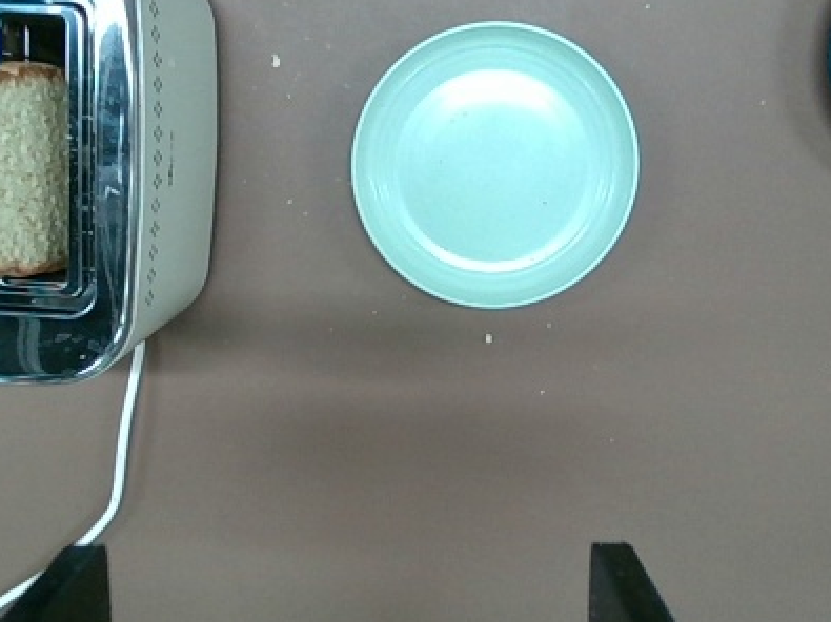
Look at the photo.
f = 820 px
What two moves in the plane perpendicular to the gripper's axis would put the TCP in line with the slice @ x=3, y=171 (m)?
left 0.183m; up 0.081m

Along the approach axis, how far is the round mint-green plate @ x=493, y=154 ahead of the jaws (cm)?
42.7cm

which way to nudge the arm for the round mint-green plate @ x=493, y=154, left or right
right

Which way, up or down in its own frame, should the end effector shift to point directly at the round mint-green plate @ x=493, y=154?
up

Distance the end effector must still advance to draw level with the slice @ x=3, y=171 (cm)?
23.4cm

